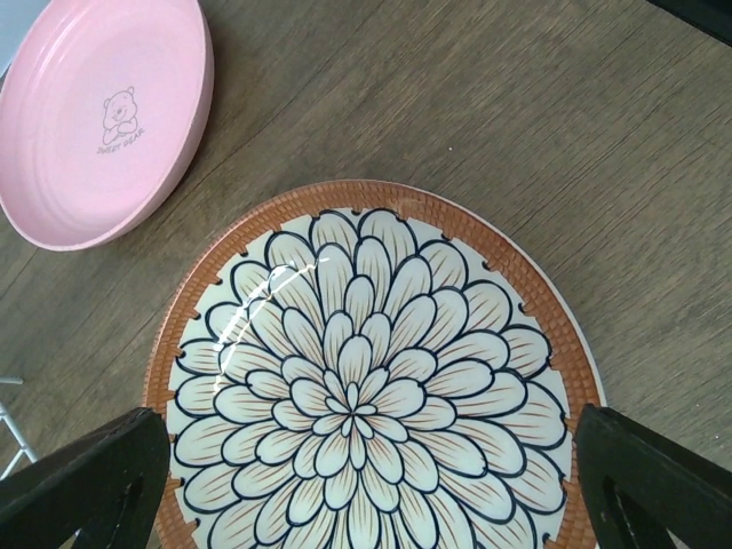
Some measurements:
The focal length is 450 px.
Input: In the photo, does the pink plate at (105, 97) need to be moved right or left to come in line with the stationary gripper?
Output: right
Input: The floral plate at (372, 378) won't move. To reach it, does the pink plate at (105, 97) go up or down in the image?
Output: down
Input: The pink plate at (105, 97) is fixed in place; which horizontal direction should the floral plate at (372, 378) be shifted to reach it?
Output: left
Input: To be at the pink plate at (105, 97), must the floral plate at (372, 378) go farther from the camera or closer to it?
Output: farther
